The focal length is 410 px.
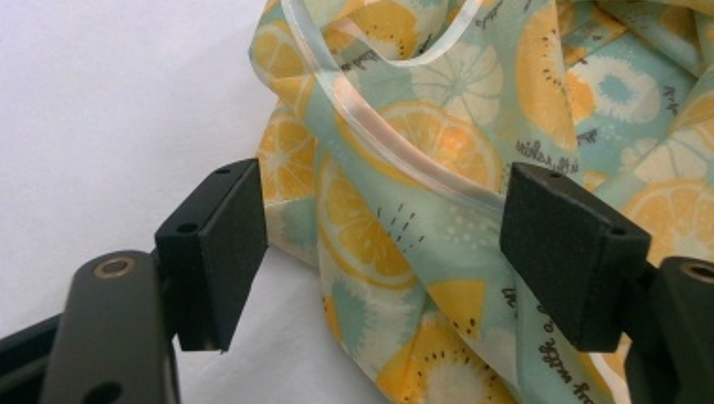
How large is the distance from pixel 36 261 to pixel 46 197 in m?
0.026

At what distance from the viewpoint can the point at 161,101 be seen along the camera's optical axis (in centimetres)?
17.7

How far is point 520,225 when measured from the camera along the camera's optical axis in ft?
0.305

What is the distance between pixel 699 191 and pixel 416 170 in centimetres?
10.9

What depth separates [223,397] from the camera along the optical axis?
12.5 centimetres

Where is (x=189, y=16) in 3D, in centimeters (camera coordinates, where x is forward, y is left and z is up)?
(20.4, 8.4, 9.4)

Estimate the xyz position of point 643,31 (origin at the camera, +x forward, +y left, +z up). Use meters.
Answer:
(0.204, -0.144, 0.086)

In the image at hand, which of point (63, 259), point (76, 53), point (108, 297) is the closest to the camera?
point (108, 297)

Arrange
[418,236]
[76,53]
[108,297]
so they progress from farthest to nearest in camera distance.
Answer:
[76,53], [418,236], [108,297]

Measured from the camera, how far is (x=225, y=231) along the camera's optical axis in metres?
0.081

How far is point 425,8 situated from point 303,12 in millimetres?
75

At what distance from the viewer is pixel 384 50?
6.20 inches

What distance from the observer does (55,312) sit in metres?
0.131

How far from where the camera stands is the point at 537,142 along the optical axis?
4.47 inches

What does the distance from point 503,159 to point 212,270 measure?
3.79 inches

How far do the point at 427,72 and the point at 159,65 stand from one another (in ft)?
0.408

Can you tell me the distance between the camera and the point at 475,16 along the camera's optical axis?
0.498 feet

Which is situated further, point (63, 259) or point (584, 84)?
point (584, 84)

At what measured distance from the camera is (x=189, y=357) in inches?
5.11

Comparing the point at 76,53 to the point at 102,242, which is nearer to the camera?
the point at 102,242

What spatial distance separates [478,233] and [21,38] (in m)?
0.219

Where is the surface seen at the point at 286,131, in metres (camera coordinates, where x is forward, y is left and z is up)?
(0.144, 0.025, 0.025)

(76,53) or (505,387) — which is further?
(76,53)
